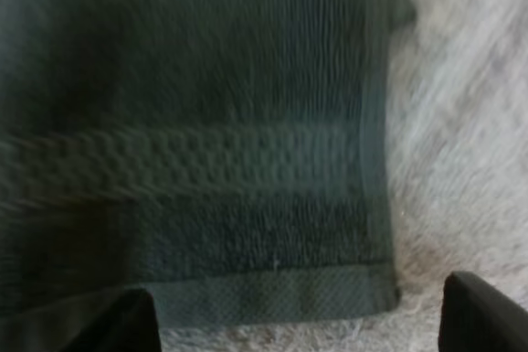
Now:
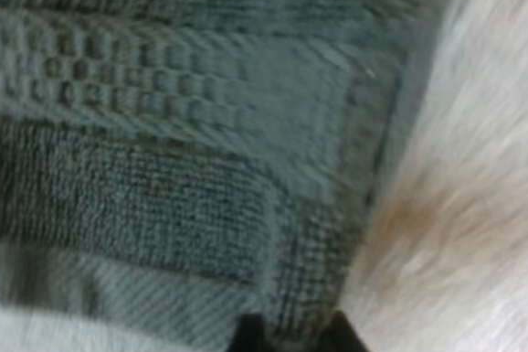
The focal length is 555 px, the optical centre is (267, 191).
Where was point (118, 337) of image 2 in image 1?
out of view
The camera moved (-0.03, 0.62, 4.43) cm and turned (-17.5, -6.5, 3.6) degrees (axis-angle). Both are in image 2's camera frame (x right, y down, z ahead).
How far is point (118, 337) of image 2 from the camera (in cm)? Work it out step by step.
In image 1: out of view, so can't triangulate
Depth: about 12.5 cm
